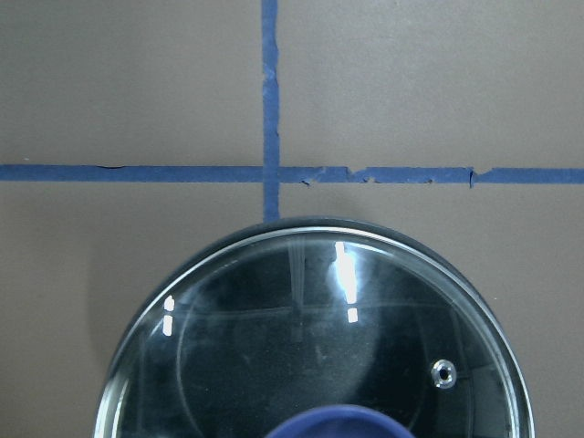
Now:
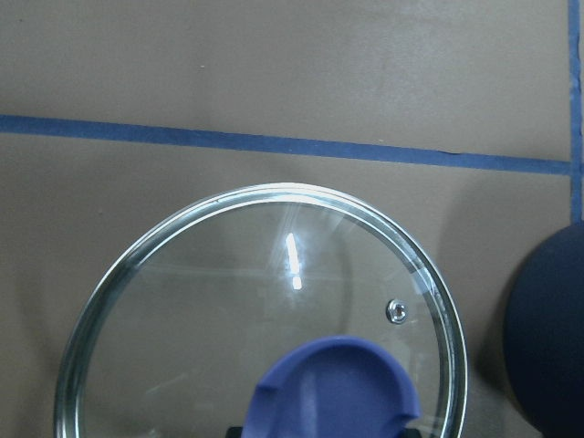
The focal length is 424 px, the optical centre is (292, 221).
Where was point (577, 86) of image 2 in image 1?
[272, 77]
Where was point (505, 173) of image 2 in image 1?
[178, 185]
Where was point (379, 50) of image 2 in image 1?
[22, 62]
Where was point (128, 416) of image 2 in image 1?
out of view
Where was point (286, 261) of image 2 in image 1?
out of view
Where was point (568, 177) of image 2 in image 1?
[259, 184]
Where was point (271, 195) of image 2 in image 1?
out of view
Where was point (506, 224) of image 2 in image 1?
[179, 243]
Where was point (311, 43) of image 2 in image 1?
out of view
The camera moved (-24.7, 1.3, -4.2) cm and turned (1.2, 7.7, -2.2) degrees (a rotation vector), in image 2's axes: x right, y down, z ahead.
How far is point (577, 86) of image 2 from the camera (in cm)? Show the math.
Same point in image 1: (272, 77)
Lens distortion: small
Corrected for the turn = (272, 77) rotated by (-1.2, -7.7, 2.2) degrees = (220, 83)
Disparity in x = 220 − 577 = -357 px
Pixels from centre = 220 − 292 = -72 px
Depth = (focal length × move right − pixels from centre × move ahead) / disparity = (424 × (-24.7) − (-72) × (-4.2)) / (-357) = (-10472.8 − 302.4) / (-357) = -10775.2 / (-357) = 30.2 cm
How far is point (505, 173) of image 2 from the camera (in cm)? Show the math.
Same point in image 1: (178, 185)
Lens distortion: small
Corrected for the turn = (178, 185) rotated by (-1.2, -7.7, 2.2) degrees = (116, 187)
Disparity in x = 116 − 505 = -389 px
Pixels from centre = 116 − 292 = -176 px
Depth = (focal length × move right − pixels from centre × move ahead) / disparity = (424 × (-24.7) − (-176) × (-4.2)) / (-389) = (-10472.8 − 739.2) / (-389) = -11212 / (-389) = 28.8 cm
